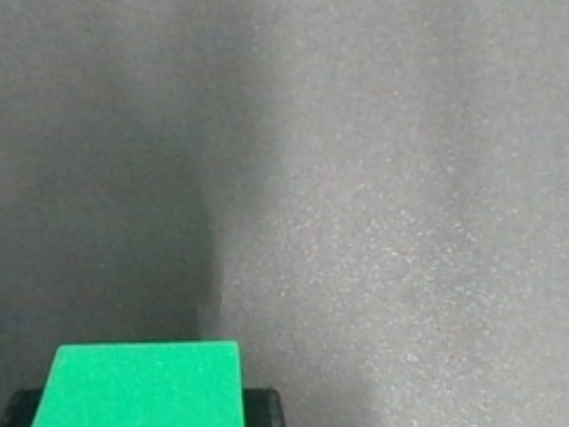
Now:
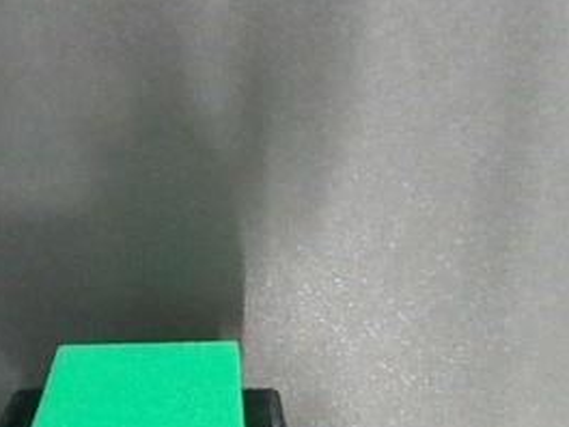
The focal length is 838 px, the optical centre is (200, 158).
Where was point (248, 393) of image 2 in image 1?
on the gripper
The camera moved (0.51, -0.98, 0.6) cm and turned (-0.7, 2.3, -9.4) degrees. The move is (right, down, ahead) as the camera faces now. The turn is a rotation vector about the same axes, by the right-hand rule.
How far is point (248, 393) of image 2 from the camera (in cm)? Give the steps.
In image 1: it moves with the camera, so can't triangulate
Depth by eye ≈ 15.7 cm
